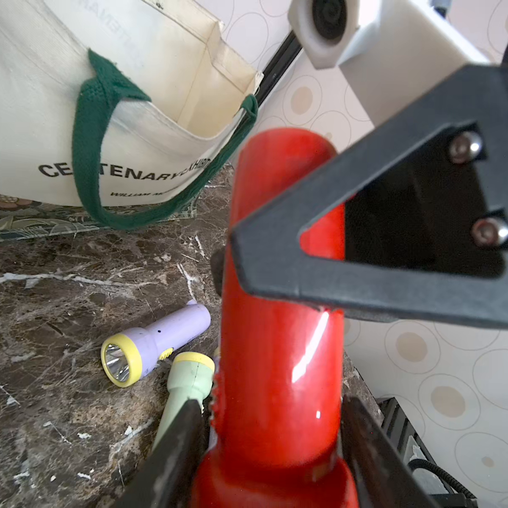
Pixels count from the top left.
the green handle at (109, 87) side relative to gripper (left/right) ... Left
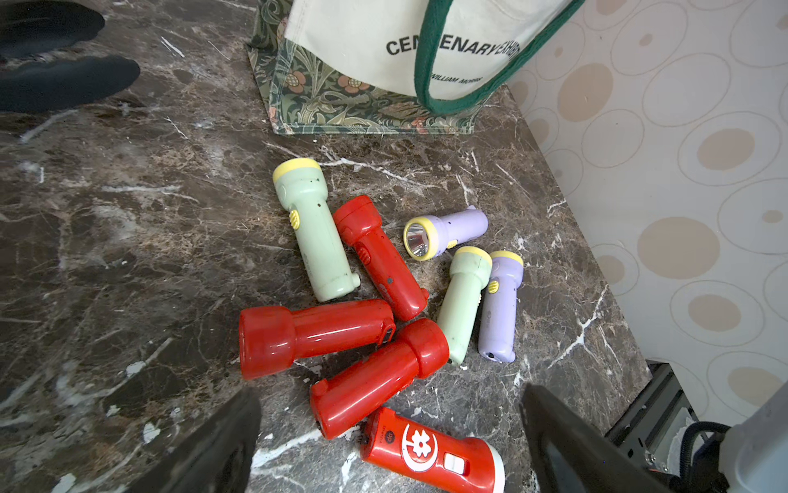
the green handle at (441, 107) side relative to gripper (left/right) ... Right
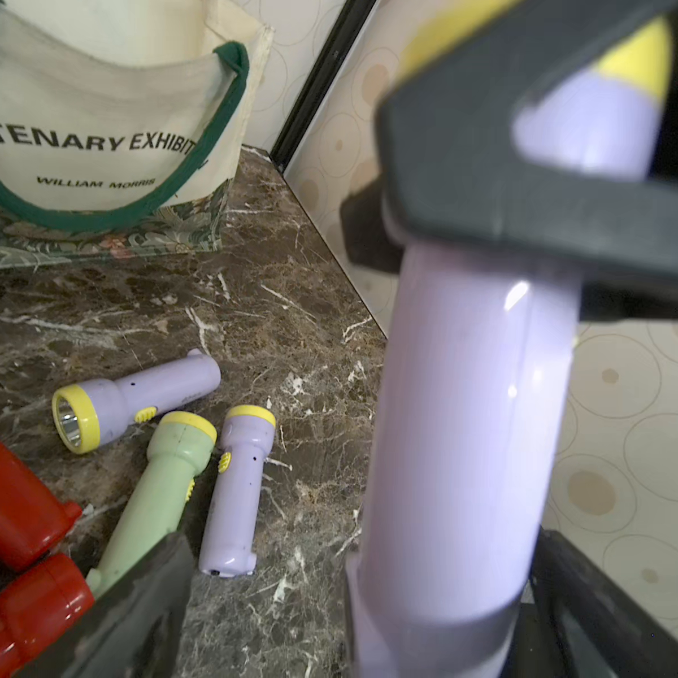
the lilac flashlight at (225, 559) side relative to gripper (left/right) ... Left
